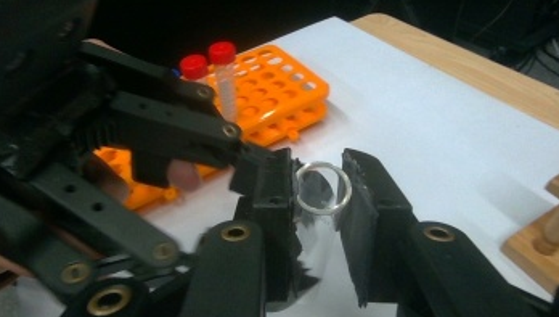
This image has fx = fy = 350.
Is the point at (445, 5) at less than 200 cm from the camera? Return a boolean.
True
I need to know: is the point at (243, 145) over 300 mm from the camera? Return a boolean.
False
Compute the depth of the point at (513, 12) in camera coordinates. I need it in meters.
Depth: 1.316 m.
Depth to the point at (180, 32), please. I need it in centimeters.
Approximately 98.8 cm.
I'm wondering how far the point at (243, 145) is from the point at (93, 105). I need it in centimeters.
approx 5.7 cm
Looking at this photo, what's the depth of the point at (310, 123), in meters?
About 0.374 m.
